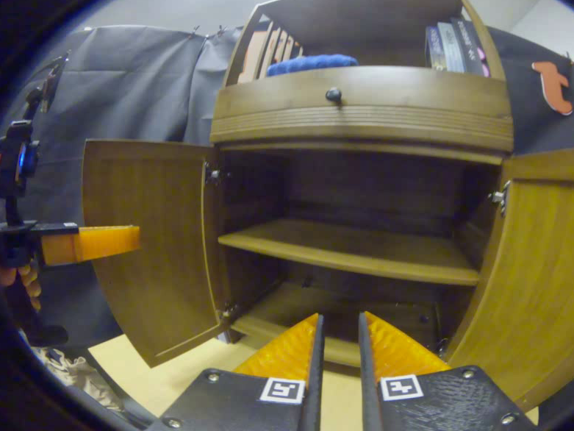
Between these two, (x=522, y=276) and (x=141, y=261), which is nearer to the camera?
(x=522, y=276)

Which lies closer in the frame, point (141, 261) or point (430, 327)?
point (141, 261)

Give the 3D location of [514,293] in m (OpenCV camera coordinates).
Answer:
(0.276, 0.114, 0.173)

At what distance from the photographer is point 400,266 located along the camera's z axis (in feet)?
1.150

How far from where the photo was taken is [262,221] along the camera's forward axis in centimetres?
62.2

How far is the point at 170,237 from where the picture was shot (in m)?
0.390

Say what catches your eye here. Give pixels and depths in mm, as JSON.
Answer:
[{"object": "blue cloth", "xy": [311, 63], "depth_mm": 363}, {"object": "pale wooden floor", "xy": [190, 375], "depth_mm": 483}]

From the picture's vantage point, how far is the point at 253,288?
649 millimetres

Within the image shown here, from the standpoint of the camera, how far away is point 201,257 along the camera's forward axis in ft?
1.507

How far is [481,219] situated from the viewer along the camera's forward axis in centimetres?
33.5

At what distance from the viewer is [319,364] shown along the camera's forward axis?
0.282 ft

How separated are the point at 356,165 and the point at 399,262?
0.346 m

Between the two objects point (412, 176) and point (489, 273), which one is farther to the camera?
point (412, 176)

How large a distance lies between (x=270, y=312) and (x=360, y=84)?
0.675 meters

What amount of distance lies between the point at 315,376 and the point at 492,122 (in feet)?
1.259

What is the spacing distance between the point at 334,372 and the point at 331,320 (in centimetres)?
18.3

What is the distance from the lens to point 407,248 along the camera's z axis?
43.1 cm

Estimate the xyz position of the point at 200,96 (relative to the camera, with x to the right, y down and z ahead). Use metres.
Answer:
(-0.366, -0.515, 0.767)
